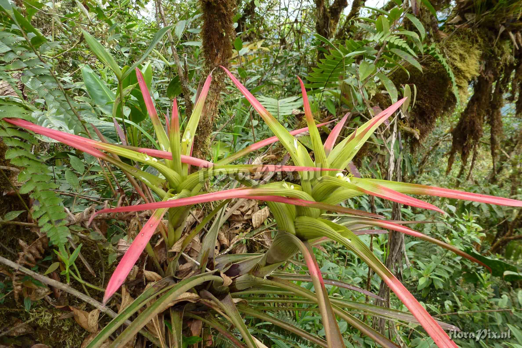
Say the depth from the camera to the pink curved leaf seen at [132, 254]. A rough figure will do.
Roughly 484 millimeters
